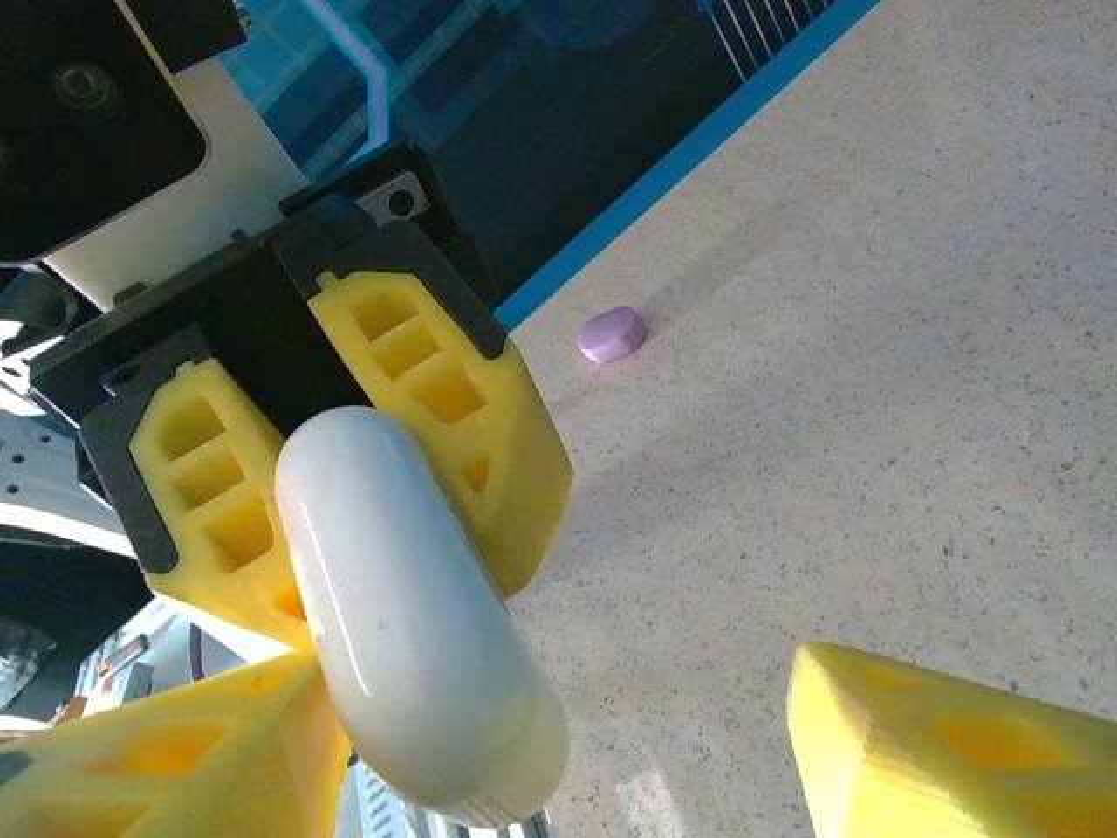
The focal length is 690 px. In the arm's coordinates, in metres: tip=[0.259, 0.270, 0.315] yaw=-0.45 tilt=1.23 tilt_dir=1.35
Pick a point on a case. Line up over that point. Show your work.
Case: pixel (411, 611)
Spot straight below the gripper: (571, 679)
Offset right in the image ≈ -0.001 m
Offset up in the image ≈ -0.002 m
Image right, in the arm's axes = (cos(yaw), sin(yaw)) = (cos(-0.45), sin(-0.45)) = (0.900, -0.435)
Image up, in the arm's axes = (-sin(yaw), cos(yaw)) = (0.435, 0.900)
Move = offset right × image right + offset up × image up = -0.001 × (0.900, -0.435) + (-0.002) × (0.435, 0.900) = (-0.002, -0.001) m
Target = tip + move = (0.259, 0.270) + (-0.002, -0.001) = (0.257, 0.269) m
Length of the move = √((-0.002)² + (-0.001)²) = 0.002 m
Lined up before the move (within 0.02 m)? 0.002 < 0.02, so yes
